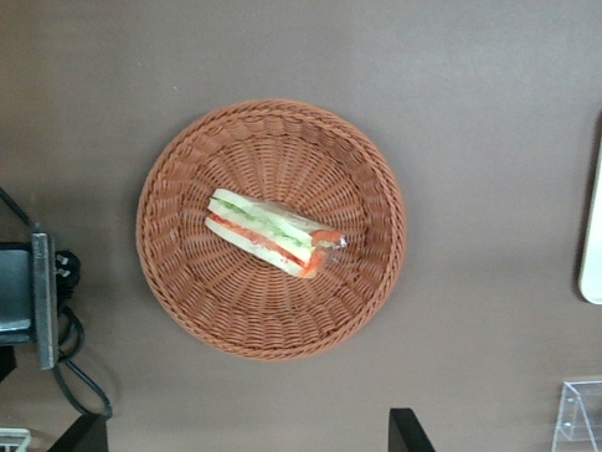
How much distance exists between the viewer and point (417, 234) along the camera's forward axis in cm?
58.9

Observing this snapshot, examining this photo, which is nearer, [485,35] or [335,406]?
[485,35]

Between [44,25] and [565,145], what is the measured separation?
0.599 metres

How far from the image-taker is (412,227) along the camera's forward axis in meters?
0.587

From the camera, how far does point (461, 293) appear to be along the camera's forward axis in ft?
1.998

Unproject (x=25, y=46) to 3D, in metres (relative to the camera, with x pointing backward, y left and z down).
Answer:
(-0.525, 0.289, -0.188)

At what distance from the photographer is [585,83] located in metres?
0.558

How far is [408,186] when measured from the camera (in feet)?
1.887

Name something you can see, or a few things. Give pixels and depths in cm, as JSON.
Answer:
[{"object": "sandwich", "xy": [273, 232], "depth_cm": 48.0}]

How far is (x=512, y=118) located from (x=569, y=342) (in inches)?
12.36

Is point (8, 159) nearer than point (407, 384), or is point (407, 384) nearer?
point (8, 159)

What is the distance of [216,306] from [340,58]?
1.042ft

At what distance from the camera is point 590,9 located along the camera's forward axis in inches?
21.30

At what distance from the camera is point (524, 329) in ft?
2.049

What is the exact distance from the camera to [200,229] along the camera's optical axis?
567 millimetres

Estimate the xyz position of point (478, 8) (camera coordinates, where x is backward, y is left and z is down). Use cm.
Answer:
(-53.6, -19.6, -23.9)

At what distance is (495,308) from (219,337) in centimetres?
35.6
